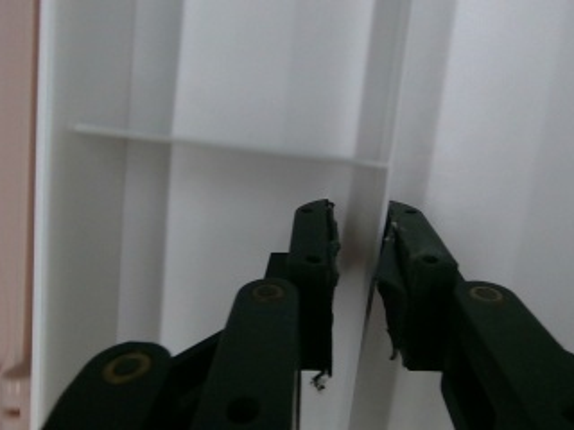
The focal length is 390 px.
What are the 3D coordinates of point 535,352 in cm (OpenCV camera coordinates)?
(3.9, 2.1, 5.7)

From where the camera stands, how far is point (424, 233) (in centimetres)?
9.3

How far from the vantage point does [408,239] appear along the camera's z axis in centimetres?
9.1

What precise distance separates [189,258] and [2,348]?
0.221 ft

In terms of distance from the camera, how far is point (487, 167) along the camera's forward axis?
0.135 m

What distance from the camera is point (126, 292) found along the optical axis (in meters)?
0.171

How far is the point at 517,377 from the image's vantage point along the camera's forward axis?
0.052m

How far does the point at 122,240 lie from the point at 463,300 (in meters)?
0.142

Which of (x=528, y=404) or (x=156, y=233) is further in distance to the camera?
(x=156, y=233)

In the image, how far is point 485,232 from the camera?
143mm

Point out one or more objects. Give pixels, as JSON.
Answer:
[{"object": "upright partition", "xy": [372, 108]}, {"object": "cross rib", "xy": [230, 149]}]

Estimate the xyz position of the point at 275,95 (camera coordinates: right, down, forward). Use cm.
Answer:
(-0.4, -4.5, 14.9)

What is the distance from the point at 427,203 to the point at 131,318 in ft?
0.431

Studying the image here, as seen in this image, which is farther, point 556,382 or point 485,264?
point 485,264

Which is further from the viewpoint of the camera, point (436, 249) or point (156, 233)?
point (156, 233)

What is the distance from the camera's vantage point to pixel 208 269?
16.4 centimetres

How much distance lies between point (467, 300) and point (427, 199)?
0.259 ft

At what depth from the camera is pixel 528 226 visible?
0.141 metres
